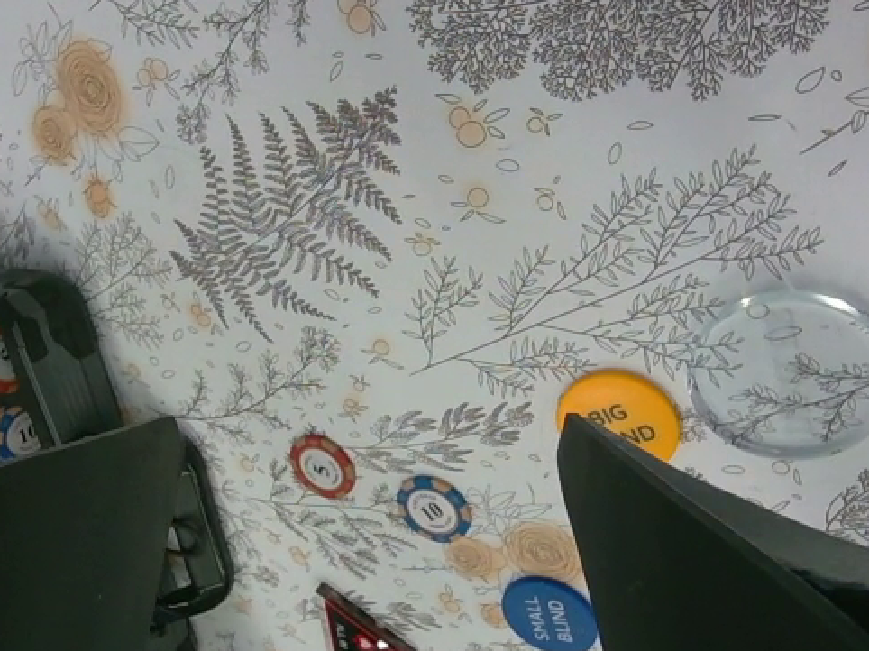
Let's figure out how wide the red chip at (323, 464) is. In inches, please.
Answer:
About 1.6 in
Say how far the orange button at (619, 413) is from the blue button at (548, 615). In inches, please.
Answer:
About 5.0 in
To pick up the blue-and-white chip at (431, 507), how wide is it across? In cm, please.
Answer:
About 4.0 cm
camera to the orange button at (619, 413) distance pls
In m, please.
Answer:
About 0.284 m
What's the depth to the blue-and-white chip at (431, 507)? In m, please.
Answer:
About 0.358 m
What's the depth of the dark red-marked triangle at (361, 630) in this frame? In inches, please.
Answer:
About 16.8 in
